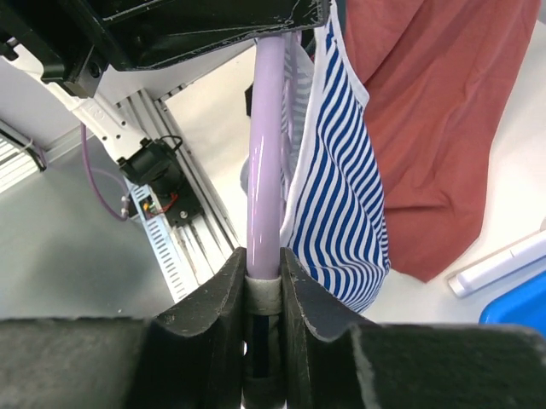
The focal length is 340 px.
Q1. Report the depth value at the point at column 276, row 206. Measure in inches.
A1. 4.6 inches.

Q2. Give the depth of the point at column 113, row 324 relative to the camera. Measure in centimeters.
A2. 3.4 centimeters.

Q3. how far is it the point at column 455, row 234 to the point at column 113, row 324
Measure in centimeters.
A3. 55.1 centimeters.

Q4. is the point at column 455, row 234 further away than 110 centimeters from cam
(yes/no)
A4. No.

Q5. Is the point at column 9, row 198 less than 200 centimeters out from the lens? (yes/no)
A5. Yes.

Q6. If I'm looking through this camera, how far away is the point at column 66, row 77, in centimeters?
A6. 12.1 centimeters.

